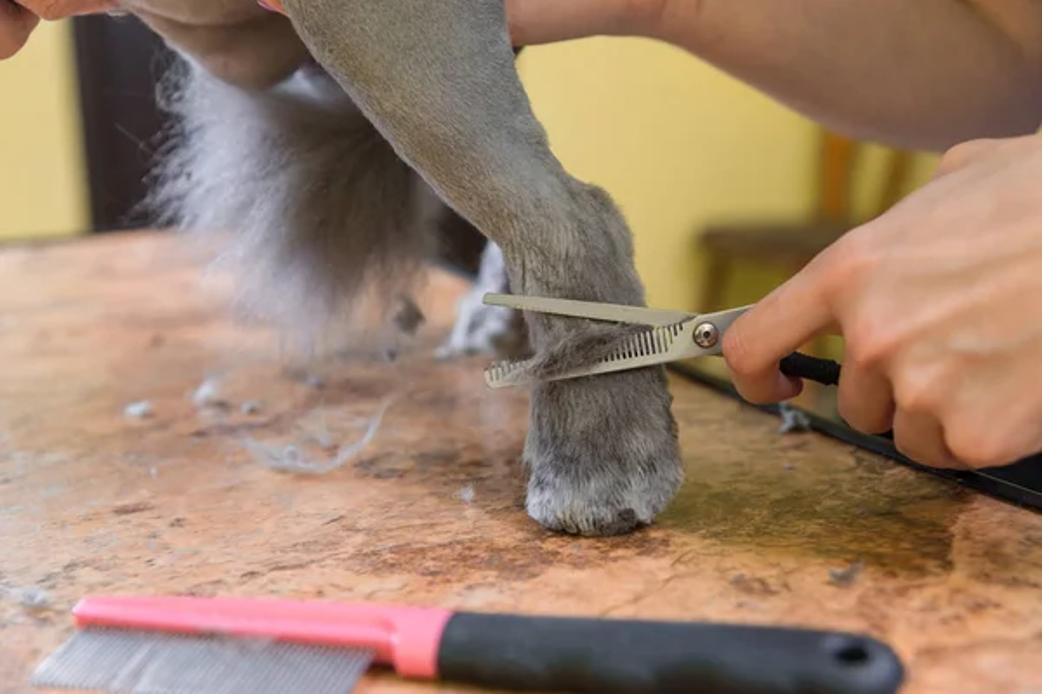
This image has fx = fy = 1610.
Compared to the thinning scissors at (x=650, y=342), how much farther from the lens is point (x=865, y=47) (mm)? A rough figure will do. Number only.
135
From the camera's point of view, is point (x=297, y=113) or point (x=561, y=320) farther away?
point (x=297, y=113)
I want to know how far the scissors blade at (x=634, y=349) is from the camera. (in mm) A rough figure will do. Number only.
509
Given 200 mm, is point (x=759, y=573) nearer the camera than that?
no
